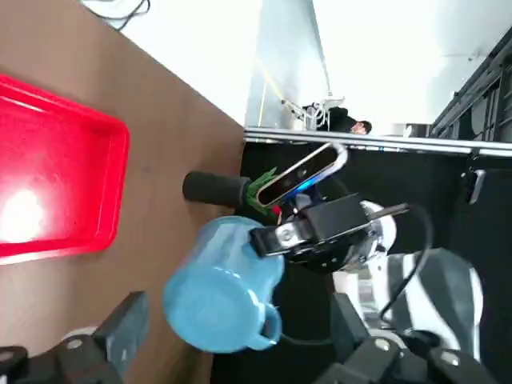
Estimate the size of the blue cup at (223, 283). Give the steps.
True size ≈ 14.0 cm
Opposite edges: (220, 352), (226, 216)
Size in the image = √((226 − 220)² + (352 − 216)²) = 136 px
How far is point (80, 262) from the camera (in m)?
0.62
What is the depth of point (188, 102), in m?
0.92
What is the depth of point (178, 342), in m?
1.03
